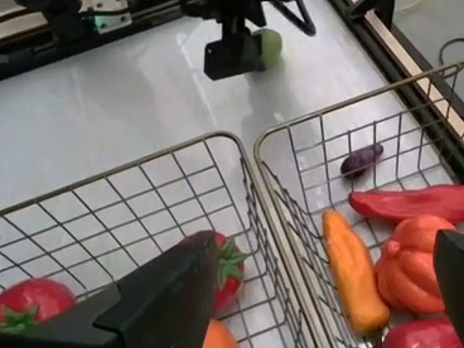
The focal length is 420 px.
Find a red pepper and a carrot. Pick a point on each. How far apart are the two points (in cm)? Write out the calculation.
Red pepper: at (450, 202), depth ≈ 38.2 cm
Carrot: at (366, 309), depth ≈ 34.9 cm
Gap across the image ≈ 12.2 cm
Depth gap = 38.2 − 34.9 = 3.3 cm
Straight-line distance = √(gap across the image² + depth gap²) = √(12.2² + 3.3²) = 12.6 cm
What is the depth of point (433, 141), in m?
0.44
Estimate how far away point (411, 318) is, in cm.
35.1
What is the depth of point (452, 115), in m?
0.46
